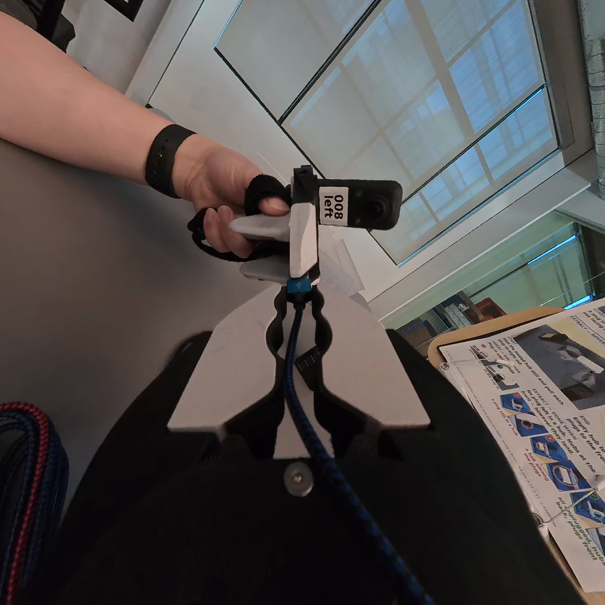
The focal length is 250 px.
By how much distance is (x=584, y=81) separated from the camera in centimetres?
233.1

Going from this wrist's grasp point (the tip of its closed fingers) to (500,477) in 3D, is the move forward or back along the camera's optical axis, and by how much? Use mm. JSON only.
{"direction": "back", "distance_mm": 91}

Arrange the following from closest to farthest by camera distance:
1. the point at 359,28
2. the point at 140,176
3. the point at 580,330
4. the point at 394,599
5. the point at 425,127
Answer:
1. the point at 394,599
2. the point at 140,176
3. the point at 580,330
4. the point at 359,28
5. the point at 425,127

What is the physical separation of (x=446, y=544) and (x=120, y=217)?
0.343 metres

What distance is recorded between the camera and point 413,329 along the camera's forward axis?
376.0 cm

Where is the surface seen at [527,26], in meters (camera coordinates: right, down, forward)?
(1.905, -2.328, 2.145)

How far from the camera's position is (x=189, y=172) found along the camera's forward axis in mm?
241

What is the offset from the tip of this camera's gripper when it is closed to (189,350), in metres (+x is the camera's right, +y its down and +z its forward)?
(-0.038, 0.024, -0.058)

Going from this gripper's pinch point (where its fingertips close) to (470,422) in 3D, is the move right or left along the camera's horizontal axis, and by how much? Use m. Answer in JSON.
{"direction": "right", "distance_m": 0.044}

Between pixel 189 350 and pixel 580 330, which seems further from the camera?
pixel 580 330

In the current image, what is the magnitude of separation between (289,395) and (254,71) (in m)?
2.932

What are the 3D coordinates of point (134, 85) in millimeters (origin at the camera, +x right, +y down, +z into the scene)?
(-1233, -1591, 1862)

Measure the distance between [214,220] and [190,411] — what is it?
0.188m

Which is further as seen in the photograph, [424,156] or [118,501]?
[424,156]

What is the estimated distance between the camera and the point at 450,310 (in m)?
3.427

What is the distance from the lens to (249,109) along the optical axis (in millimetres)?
2295

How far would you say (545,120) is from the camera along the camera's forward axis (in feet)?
8.503

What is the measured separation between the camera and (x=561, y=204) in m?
2.729

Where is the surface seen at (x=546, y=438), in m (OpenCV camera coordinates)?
(0.298, 0.167, 0.311)

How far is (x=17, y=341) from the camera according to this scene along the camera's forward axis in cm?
15.3

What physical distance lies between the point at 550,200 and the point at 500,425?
362.4 cm

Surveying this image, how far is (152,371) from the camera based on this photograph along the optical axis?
0.663 feet

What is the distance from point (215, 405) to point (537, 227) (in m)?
4.067

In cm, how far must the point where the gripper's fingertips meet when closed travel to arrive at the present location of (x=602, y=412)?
42.4

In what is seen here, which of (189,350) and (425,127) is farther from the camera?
(425,127)

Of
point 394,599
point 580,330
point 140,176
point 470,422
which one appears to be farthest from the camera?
point 580,330

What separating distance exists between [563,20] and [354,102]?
1724 mm
